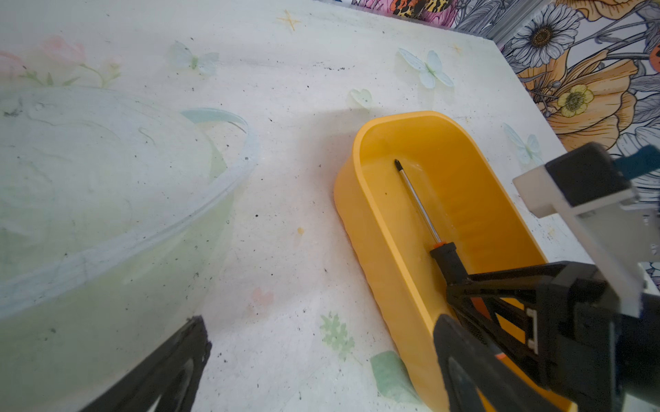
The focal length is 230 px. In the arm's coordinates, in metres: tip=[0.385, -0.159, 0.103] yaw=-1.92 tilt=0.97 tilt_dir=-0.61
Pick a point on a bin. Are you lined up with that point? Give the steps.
Bin: pixel (385, 228)
Where the gripper would land if lowered straight down: (276, 327)
Gap right in the image ≈ 0.061 m
Gap up in the image ≈ 0.060 m
Image right, in the arm's axes = (cos(yaw), sin(yaw)) = (cos(-1.92), sin(-1.92)) = (-0.342, -0.940)
Image up, in the arm's axes = (-sin(yaw), cos(yaw)) = (0.940, -0.342)
Move = gap right × image right + gap up × image up = 0.061 × (-0.342, -0.940) + 0.060 × (0.940, -0.342) = (0.036, -0.078) m
New position = tip + move = (0.385, -0.159) + (0.036, -0.078) = (0.421, -0.237) m
Length of the move = √(0.036² + (-0.078)²) = 0.086 m
Lined up (within 0.02 m)? 0.086 ≥ 0.02, so no
